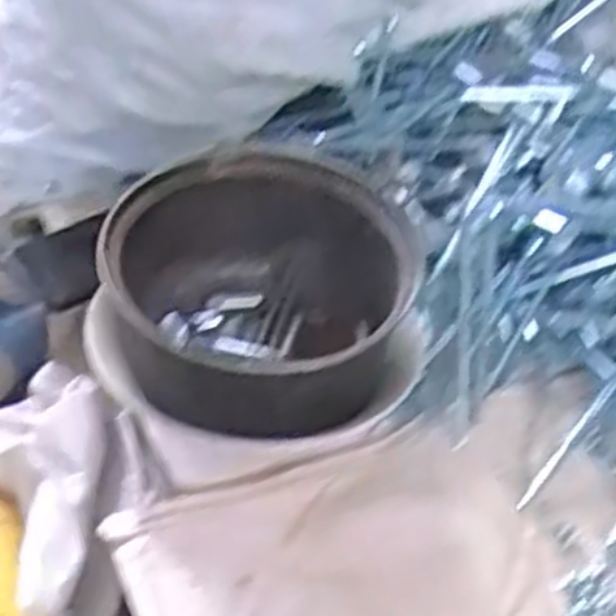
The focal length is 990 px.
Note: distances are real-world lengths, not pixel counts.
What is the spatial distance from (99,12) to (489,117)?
0.913 feet

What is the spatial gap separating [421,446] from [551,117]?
24.6cm

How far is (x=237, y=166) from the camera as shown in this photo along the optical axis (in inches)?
23.19

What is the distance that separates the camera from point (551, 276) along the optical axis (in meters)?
0.646

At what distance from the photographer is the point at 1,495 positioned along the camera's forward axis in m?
0.708

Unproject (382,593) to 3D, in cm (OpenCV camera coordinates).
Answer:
(3.7, 14.3, 50.3)

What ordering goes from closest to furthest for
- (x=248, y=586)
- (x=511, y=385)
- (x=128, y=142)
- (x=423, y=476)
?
(x=248, y=586) → (x=423, y=476) → (x=511, y=385) → (x=128, y=142)

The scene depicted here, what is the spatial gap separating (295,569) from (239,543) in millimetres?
33

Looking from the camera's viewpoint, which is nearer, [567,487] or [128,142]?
[567,487]

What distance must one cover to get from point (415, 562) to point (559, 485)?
108 mm

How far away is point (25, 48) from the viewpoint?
27.47 inches

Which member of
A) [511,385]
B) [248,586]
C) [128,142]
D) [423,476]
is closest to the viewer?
[248,586]

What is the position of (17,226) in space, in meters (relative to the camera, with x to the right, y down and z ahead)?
(-0.228, -0.064, 0.769)

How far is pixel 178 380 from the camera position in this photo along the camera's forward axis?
50.4 centimetres

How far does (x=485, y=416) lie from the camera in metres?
0.600

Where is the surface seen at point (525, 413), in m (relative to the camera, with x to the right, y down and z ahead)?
(0.132, 0.065, 0.614)

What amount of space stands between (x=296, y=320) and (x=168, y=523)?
0.519 feet

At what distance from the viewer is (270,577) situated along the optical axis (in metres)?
0.501

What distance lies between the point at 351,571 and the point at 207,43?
1.145 feet

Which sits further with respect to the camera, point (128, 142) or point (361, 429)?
point (128, 142)

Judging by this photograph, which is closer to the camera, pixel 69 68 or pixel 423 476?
pixel 423 476

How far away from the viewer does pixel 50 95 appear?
70.5 centimetres

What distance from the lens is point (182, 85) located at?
2.187 feet
